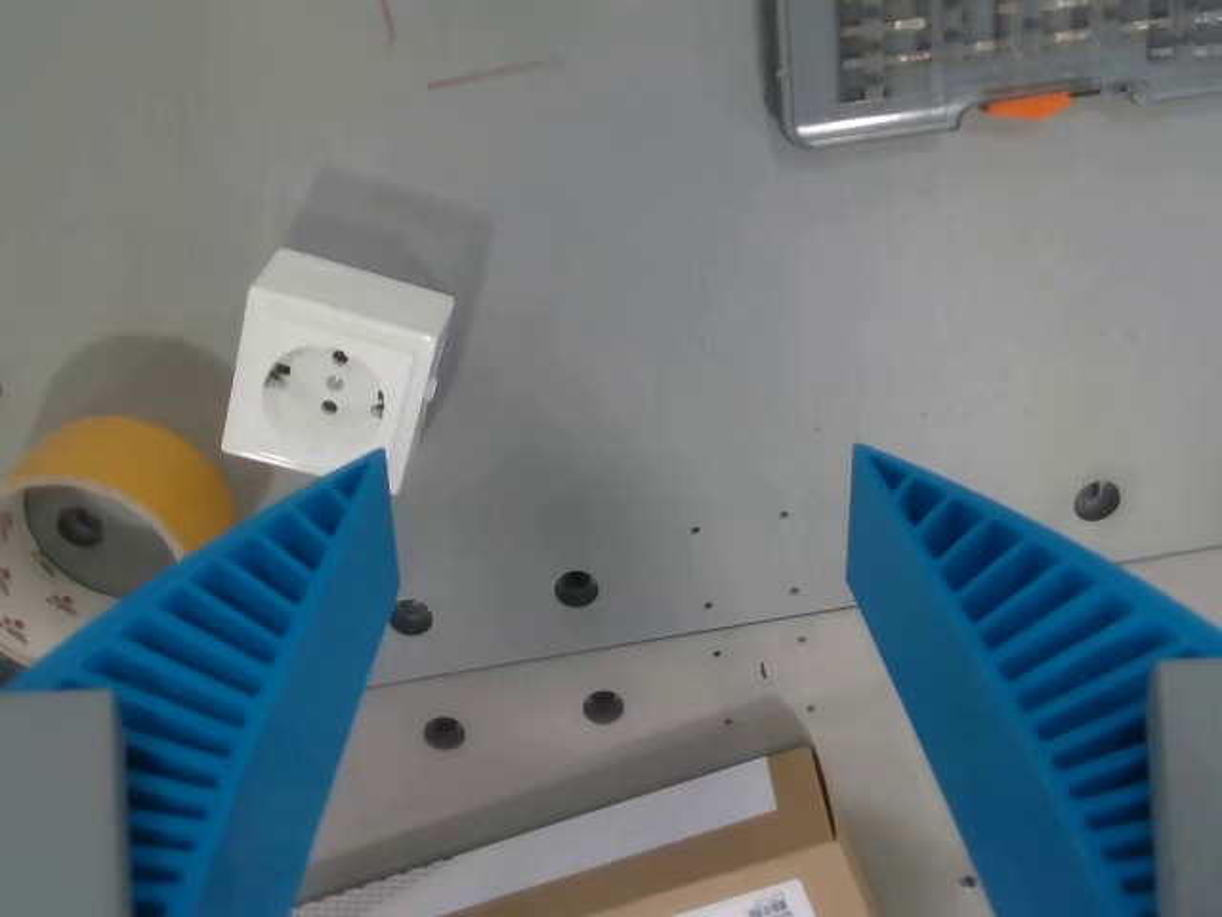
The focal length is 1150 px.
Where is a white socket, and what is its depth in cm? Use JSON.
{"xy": [340, 344], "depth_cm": 37.4}
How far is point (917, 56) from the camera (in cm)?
37.3
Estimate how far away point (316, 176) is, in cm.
40.0
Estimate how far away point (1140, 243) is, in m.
0.417
